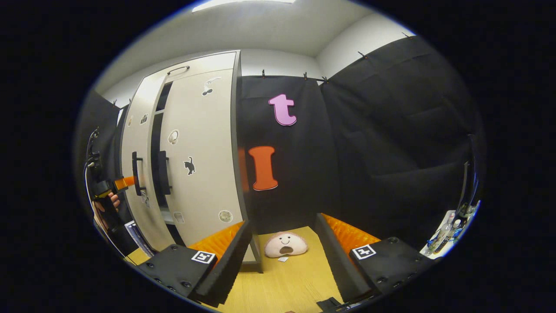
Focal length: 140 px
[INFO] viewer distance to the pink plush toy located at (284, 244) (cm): 63.7
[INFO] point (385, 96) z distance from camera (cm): 56.4
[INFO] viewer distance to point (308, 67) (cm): 159.6
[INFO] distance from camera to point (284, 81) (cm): 100.3
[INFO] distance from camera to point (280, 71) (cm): 141.6
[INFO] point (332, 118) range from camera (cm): 101.6
